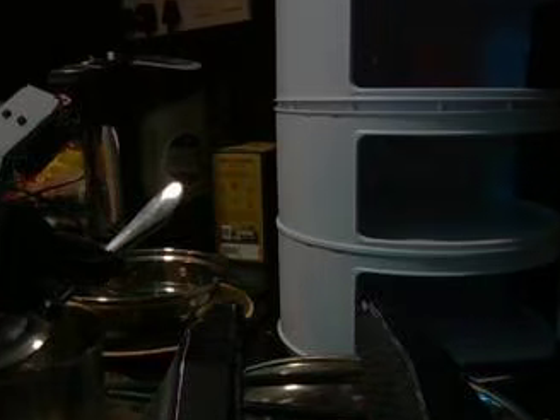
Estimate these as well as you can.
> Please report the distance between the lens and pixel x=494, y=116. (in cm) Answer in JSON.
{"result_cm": 47.9}
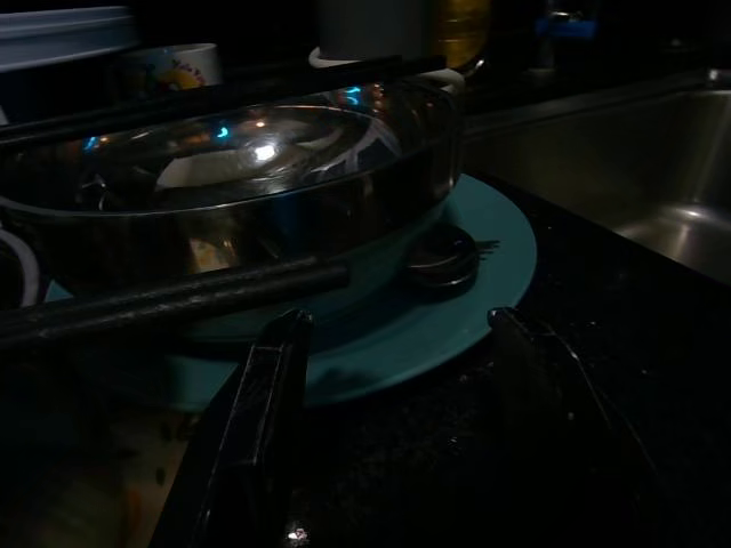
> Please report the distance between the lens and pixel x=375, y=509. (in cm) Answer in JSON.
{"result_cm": 12.2}
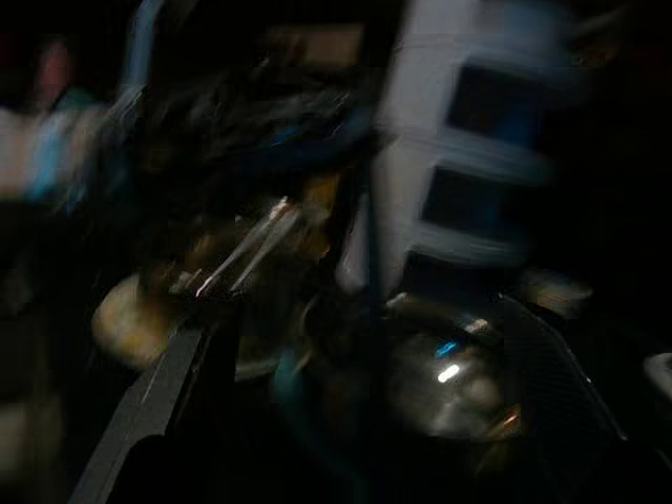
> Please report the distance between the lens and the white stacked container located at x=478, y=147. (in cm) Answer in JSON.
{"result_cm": 45.3}
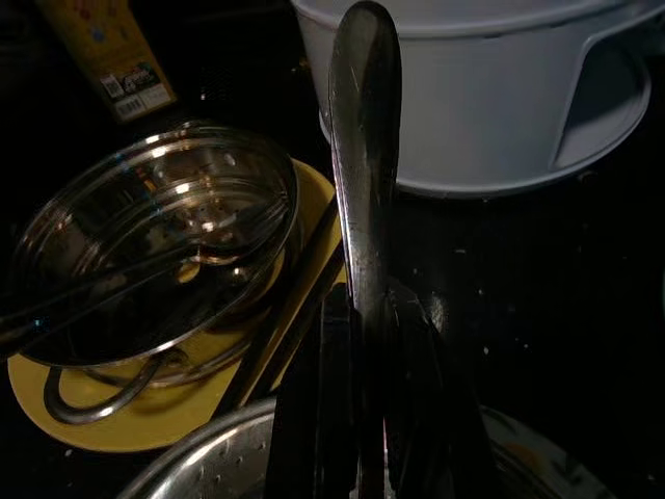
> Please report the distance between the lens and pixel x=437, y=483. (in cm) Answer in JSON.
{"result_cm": 6.3}
